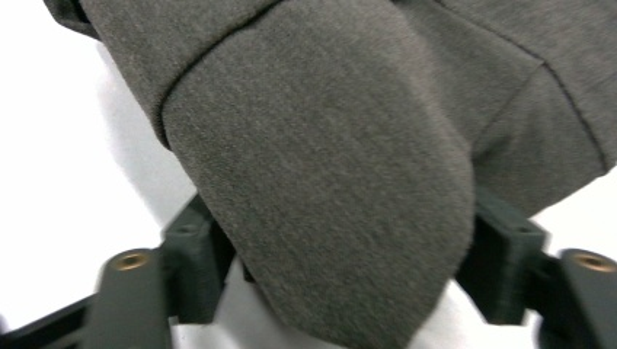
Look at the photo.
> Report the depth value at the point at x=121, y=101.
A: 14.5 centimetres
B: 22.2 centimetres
A
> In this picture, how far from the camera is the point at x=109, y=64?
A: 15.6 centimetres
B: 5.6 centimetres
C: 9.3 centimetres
A
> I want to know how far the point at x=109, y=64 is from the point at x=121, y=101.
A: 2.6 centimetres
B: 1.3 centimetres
A
